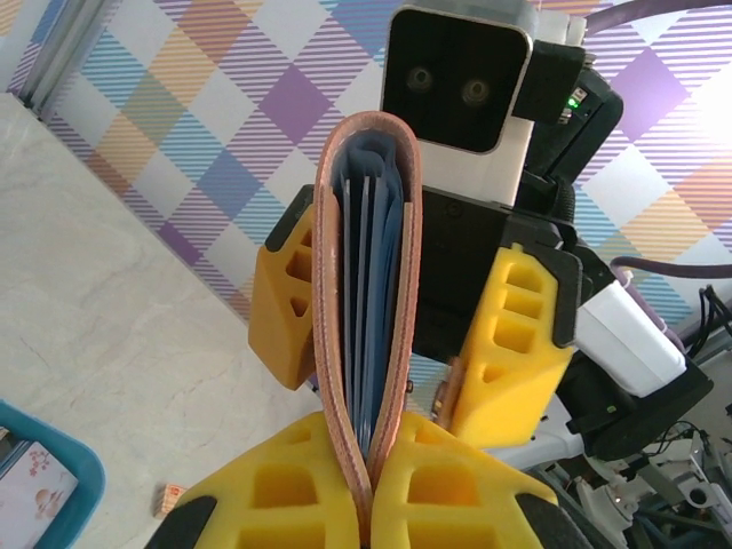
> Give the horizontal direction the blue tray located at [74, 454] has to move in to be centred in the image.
right
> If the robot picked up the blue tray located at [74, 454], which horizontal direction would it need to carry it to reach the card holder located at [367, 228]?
right
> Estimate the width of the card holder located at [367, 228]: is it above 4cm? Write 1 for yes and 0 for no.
0
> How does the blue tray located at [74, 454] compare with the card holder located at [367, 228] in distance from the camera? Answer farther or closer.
farther
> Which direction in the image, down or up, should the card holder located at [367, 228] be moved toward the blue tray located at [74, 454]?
down
